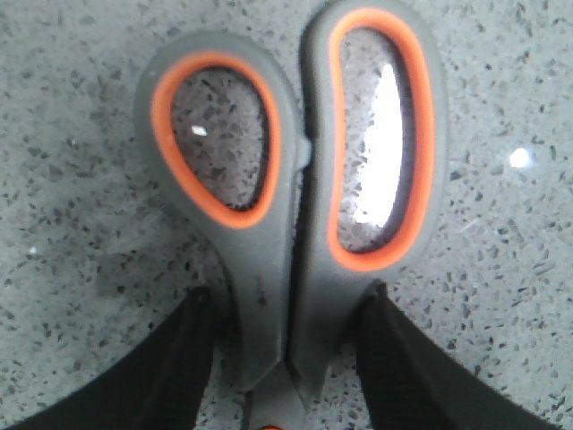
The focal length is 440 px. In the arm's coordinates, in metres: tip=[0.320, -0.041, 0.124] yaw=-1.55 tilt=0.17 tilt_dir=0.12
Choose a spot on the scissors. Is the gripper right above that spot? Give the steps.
Scissors: at (297, 304)
Spot straight below the gripper: (285, 321)
Gap right in the picture ≈ 0.003 m
Gap up in the picture ≈ 0.004 m
Picture right, in the arm's axes = (cos(yaw), sin(yaw)) = (cos(-1.55), sin(-1.55)) = (0.021, -1.000)
Picture up, in the arm's axes = (-sin(yaw), cos(yaw)) = (1.000, 0.021)
Move = gap right × picture right + gap up × picture up = 0.003 × (0.021, -1.000) + 0.004 × (1.000, 0.021) = (0.004, -0.003) m
Target = tip + move = (0.320, -0.041) + (0.004, -0.003) = (0.324, -0.044) m
Length of the move = √(0.004² + (-0.003)²) = 0.005 m
Lined up (within 0.02 m)? 0.005 < 0.02, so yes
